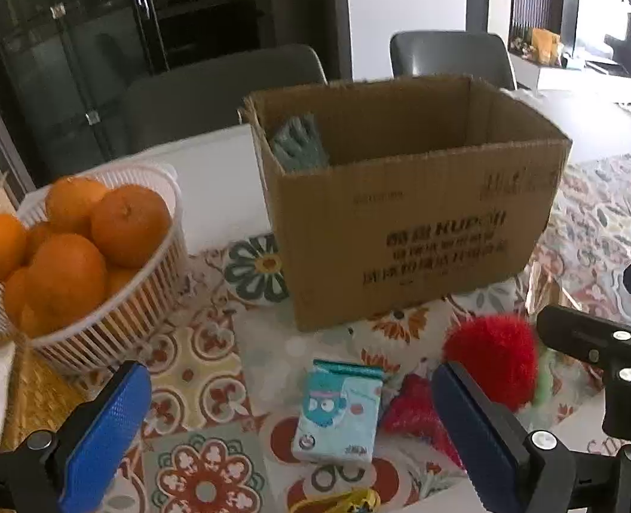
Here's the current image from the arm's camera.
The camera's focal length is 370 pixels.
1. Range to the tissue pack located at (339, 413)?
Approx. 8.9 in
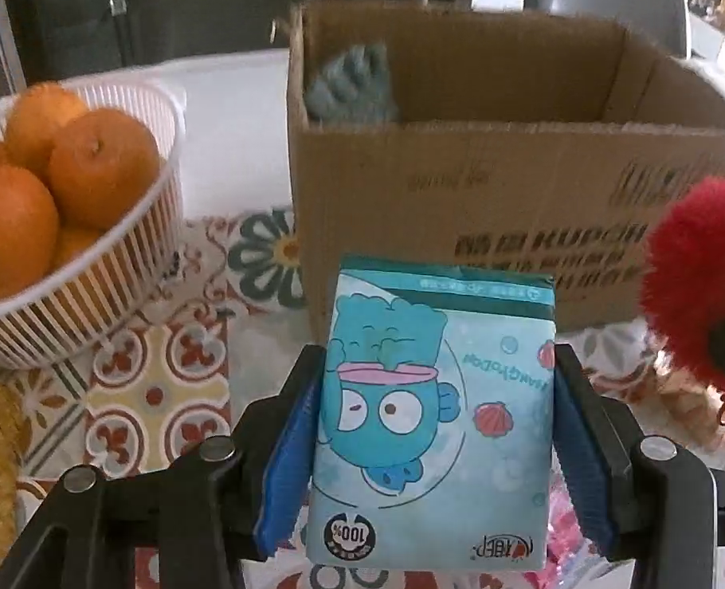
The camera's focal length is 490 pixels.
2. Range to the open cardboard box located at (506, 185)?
Approx. 7.3 in
